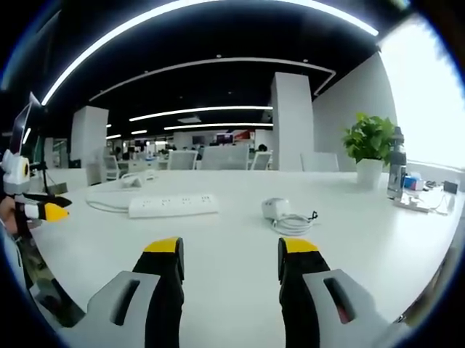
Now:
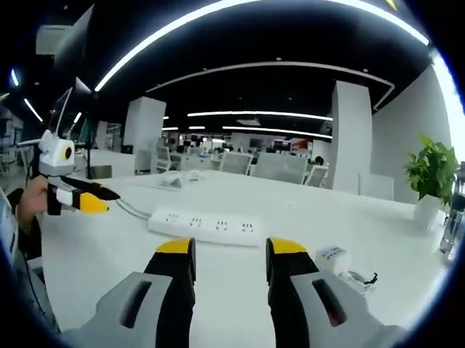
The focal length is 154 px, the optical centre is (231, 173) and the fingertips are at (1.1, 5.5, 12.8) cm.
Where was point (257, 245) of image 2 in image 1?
[217, 211]
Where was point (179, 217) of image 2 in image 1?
[152, 202]
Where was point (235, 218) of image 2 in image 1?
[195, 195]
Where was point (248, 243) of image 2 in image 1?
[209, 210]
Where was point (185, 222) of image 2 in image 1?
[158, 204]
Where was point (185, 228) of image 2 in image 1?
[159, 209]
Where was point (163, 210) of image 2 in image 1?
[137, 199]
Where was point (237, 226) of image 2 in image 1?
[198, 199]
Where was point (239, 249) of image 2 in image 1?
[203, 216]
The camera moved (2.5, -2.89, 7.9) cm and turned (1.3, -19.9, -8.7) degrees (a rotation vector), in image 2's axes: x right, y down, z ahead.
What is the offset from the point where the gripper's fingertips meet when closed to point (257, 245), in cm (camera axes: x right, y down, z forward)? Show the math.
Same point in image 1: (217, 211)
Lens distortion: too large to triangulate
Depth ≈ 24.0 cm
Right of the camera ≈ 4.4 cm
Down from the camera ≈ 12.3 cm
From the fingertips = (right, down, depth) - fingertips = (4.4, 12.3, 24.0) - (1.1, 5.5, 12.8) = (3.3, 6.8, 11.2) cm
If I closed now, would that point be between the fingertips? no
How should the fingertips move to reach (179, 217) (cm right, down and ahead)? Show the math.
Same point in image 1: (152, 202)
Lens distortion: too large to triangulate
Depth ≈ 25.8 cm
Right of the camera ≈ -9.3 cm
Down from the camera ≈ 8.0 cm
From the fingertips = (right, down, depth) - fingertips = (-9.3, 8.0, 25.8) - (1.1, 5.5, 12.8) = (-10.4, 2.5, 13.0) cm
If I closed now, would that point be between the fingertips? no
